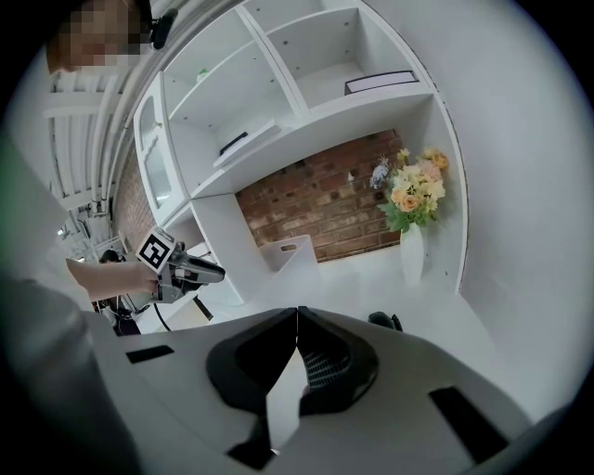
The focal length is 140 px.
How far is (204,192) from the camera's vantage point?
38.9 centimetres

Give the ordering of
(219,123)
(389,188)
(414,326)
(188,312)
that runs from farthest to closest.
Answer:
(188,312) → (219,123) → (389,188) → (414,326)

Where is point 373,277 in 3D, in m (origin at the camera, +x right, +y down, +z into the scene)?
(0.292, 0.150, 0.490)

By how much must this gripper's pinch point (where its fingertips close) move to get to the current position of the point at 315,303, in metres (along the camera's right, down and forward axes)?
(0.067, 0.166, 0.340)

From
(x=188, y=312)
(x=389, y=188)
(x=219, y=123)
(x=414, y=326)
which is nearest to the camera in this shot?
(x=414, y=326)

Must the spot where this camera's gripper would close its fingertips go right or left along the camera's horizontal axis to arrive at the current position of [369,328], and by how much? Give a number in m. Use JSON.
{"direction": "right", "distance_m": 0.049}

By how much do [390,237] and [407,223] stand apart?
27.5cm

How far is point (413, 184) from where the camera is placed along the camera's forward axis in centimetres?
24.9

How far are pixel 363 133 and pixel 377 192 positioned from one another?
0.772ft

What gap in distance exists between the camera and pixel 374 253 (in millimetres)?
518

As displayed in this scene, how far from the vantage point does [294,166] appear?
21.76 inches

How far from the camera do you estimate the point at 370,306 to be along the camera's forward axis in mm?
380

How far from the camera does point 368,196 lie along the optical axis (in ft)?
1.706

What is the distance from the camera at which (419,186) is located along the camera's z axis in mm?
241

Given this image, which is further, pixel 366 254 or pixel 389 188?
pixel 366 254

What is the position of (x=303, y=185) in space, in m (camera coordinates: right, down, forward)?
(0.028, -0.228, 0.572)

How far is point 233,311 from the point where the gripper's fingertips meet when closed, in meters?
0.215

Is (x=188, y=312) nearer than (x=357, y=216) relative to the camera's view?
No

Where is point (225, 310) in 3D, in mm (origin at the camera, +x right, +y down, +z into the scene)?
(-154, 154, 266)

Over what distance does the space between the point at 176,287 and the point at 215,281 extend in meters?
0.094

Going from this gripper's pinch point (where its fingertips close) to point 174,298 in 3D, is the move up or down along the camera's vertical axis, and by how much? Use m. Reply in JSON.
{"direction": "down", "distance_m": 0.083}

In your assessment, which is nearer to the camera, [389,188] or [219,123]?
[389,188]

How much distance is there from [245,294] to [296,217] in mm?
389

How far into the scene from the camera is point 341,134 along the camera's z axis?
333 mm

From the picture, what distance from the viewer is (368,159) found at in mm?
467

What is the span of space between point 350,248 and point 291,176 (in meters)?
0.410

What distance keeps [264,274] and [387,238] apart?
578mm
